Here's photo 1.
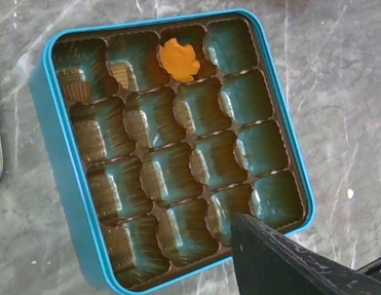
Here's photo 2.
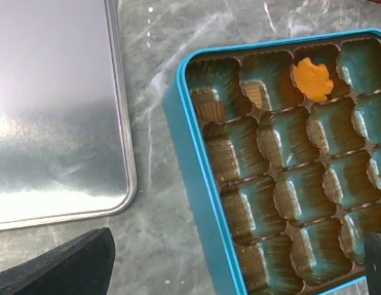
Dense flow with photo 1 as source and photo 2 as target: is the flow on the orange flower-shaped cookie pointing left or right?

Right.

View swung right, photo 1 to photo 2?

No.

